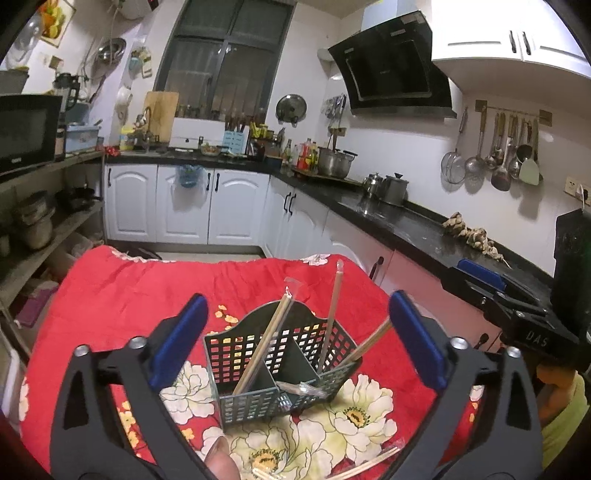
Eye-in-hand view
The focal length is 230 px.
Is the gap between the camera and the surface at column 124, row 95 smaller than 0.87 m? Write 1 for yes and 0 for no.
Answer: 0
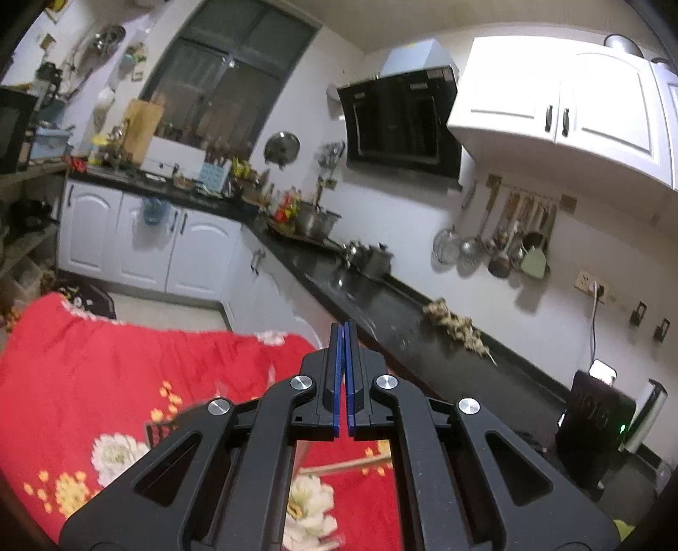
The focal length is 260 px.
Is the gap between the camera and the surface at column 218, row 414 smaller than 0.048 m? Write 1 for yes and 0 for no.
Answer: 0
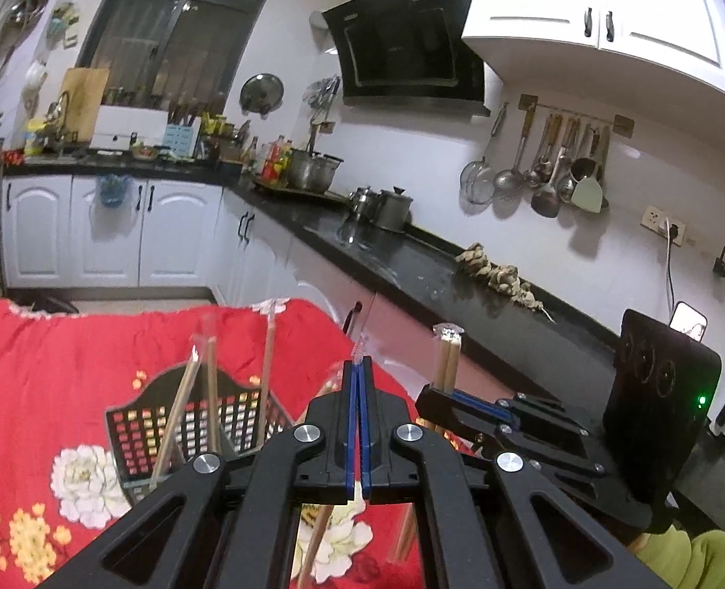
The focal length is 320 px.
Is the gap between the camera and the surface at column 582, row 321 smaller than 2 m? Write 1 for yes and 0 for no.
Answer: 1
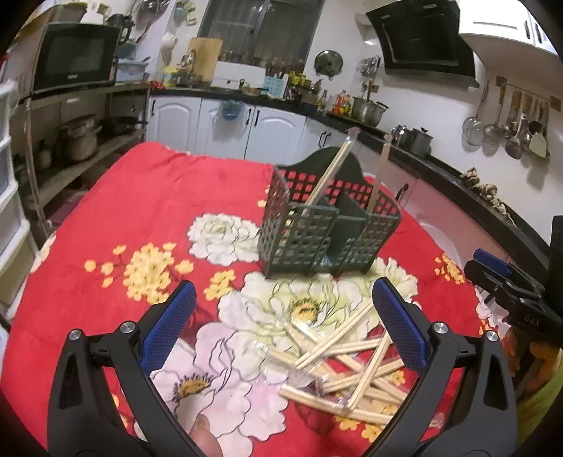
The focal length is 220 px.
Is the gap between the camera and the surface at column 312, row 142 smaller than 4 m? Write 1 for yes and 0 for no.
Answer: 1
